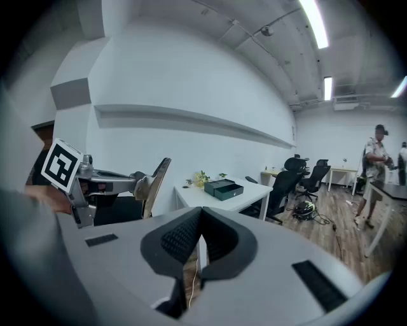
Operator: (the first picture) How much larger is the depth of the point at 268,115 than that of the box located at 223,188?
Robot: 84.8 cm.
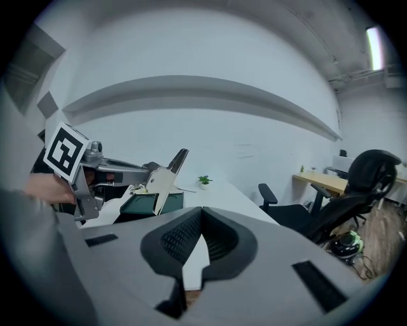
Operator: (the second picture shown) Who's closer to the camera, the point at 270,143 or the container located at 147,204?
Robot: The container located at 147,204.
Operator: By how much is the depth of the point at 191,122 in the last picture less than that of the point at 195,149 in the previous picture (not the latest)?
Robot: 39.9 cm.
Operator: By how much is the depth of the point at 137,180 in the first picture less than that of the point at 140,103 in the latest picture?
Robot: 37.2 cm.
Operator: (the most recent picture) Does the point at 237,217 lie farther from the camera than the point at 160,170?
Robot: No.
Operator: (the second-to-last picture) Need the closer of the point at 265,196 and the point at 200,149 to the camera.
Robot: The point at 265,196.
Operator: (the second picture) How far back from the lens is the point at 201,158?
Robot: 69.2 cm.
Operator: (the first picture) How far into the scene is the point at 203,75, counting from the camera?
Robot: 86.7 cm.
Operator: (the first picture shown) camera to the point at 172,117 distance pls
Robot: 89.5 cm.
